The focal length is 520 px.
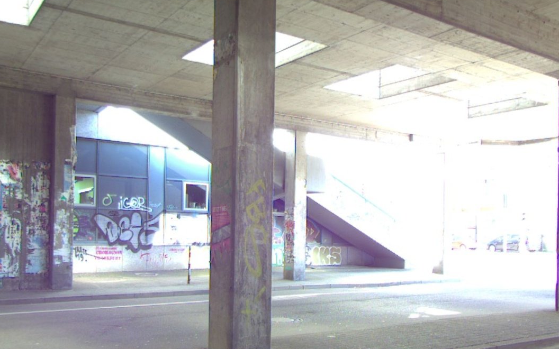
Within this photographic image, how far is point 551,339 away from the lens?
7305mm

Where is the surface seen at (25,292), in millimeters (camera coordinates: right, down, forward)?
(-5393, 2393, 10451)

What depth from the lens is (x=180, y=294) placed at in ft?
37.8

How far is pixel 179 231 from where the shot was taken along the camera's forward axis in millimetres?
17640

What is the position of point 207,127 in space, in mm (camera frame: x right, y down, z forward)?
(-772, -471, 5535)

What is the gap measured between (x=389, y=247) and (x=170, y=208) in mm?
8962

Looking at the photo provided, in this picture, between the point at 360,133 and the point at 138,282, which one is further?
the point at 360,133

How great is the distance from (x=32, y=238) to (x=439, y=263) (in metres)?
14.5

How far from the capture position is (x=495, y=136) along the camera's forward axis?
20.3 metres

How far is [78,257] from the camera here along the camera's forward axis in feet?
50.9

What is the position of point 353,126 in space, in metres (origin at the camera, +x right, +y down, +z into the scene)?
(2.42, -1.49, 17.76)

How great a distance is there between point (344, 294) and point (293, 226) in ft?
13.6

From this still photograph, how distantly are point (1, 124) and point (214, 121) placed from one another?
8.20m

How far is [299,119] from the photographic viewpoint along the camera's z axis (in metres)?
16.4

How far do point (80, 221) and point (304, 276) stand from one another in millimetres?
7105

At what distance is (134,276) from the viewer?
47.2ft

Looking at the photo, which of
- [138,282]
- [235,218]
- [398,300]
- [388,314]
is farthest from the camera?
[138,282]

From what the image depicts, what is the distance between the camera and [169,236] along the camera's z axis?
17.3 m

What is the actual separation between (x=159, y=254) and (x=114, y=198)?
237 cm

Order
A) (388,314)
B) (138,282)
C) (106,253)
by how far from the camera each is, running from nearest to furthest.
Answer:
(388,314)
(138,282)
(106,253)

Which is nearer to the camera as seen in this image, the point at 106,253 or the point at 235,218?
the point at 235,218

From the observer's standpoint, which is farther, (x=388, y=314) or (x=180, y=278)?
(x=180, y=278)

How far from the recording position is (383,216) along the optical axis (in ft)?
68.5
